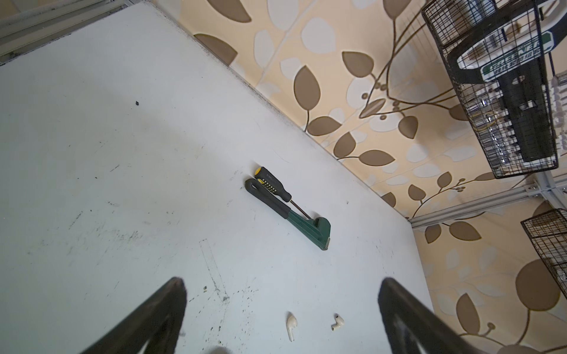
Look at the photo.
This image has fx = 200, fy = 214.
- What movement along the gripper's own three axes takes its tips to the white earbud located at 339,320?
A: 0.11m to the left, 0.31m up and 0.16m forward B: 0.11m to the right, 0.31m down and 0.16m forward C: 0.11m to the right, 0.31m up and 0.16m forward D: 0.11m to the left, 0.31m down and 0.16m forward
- B
